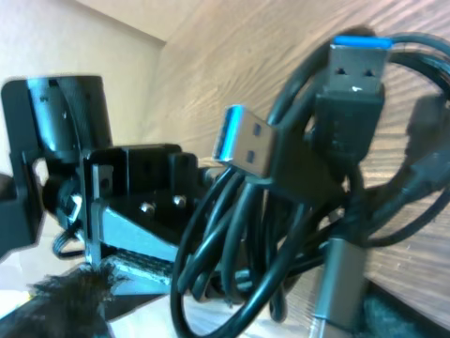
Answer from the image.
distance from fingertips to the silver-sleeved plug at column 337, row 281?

35 millimetres.

